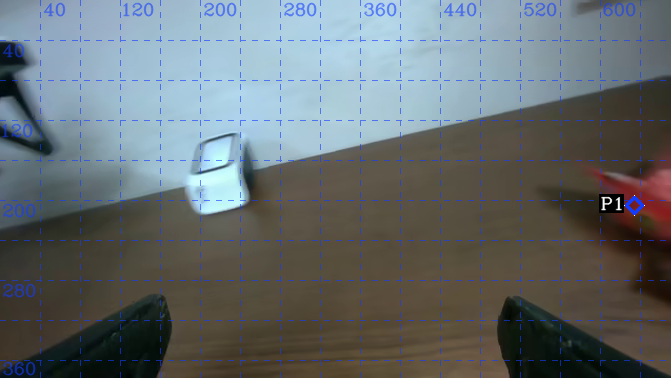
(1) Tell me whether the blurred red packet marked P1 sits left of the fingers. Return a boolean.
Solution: False
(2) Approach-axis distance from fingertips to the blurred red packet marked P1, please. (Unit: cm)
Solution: About 17.4 cm.
